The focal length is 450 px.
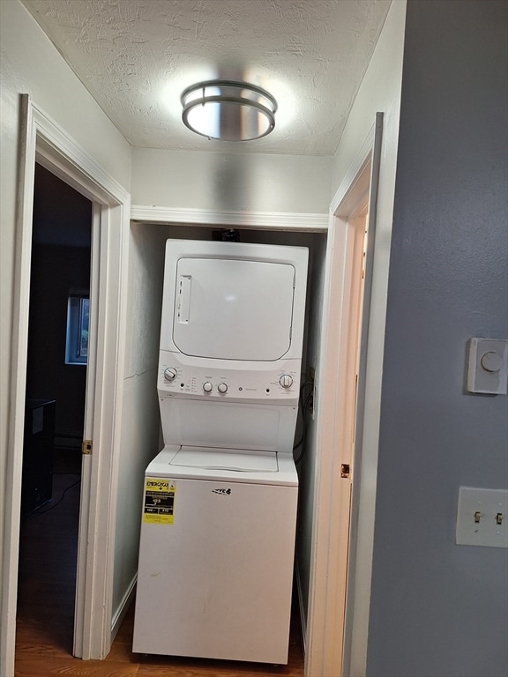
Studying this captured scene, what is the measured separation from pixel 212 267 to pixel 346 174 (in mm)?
798

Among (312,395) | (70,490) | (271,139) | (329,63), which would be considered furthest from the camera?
(70,490)

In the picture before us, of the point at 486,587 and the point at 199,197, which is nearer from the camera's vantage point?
the point at 486,587

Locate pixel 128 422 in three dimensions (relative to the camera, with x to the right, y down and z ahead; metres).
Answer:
(-0.60, 0.40, 2.15)

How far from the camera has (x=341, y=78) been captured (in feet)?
4.38

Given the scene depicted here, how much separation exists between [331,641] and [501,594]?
118 centimetres

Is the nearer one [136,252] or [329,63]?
[329,63]

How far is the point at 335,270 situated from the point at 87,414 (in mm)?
1214

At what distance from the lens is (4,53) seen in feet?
3.39

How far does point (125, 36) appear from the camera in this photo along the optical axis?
1191 mm

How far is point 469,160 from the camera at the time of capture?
916 mm

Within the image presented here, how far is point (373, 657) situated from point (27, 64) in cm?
161

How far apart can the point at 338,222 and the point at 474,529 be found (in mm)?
1250

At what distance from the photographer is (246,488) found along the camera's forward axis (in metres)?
1.92

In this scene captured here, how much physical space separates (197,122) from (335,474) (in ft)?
4.67

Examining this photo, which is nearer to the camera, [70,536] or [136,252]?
[136,252]

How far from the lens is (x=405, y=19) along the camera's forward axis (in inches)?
36.0

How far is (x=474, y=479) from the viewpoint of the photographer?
3.07 feet

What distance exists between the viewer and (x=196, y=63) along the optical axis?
4.23 ft

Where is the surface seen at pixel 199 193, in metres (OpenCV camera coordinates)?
(-0.24, -0.64, 1.98)

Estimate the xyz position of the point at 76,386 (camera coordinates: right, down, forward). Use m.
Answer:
(-2.07, 0.56, 5.24)

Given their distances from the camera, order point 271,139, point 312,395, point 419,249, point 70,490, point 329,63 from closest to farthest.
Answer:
point 419,249 → point 329,63 → point 271,139 → point 312,395 → point 70,490

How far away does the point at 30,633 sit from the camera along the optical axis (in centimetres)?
211
